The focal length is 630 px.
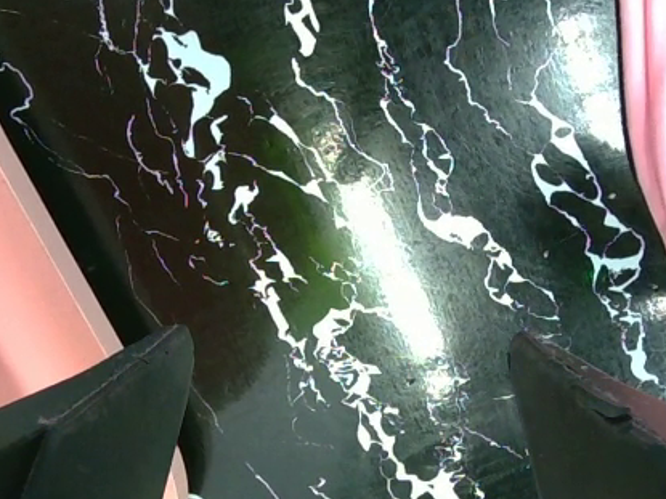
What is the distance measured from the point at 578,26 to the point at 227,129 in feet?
0.530

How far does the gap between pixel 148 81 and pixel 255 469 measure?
0.216m

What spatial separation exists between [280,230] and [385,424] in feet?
0.392

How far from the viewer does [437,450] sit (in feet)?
1.096

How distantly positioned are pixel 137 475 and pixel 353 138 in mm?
204

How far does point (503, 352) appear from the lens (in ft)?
1.021

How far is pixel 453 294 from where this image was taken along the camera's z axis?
0.305 meters

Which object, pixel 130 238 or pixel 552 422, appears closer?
pixel 552 422

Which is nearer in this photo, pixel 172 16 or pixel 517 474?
pixel 172 16

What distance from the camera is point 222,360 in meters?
0.336

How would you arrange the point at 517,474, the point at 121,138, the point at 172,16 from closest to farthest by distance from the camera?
1. the point at 172,16
2. the point at 121,138
3. the point at 517,474

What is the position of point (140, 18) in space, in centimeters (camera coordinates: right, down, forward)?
(-8.7, -10.4, 28.6)

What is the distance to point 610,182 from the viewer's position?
27.8cm

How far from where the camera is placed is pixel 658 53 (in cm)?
25.1

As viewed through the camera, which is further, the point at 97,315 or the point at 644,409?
the point at 97,315

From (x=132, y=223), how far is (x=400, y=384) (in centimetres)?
16.0

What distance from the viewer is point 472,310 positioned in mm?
306

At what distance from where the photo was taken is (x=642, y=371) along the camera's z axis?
30.3 centimetres

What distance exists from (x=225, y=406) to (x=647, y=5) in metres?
0.280

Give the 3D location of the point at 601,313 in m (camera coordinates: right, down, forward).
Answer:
(0.130, 0.031, 0.297)

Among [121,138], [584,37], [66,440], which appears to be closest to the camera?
[66,440]

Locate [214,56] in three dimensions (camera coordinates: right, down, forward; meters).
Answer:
(-0.054, -0.087, 0.287)

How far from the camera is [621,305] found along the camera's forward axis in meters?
0.295
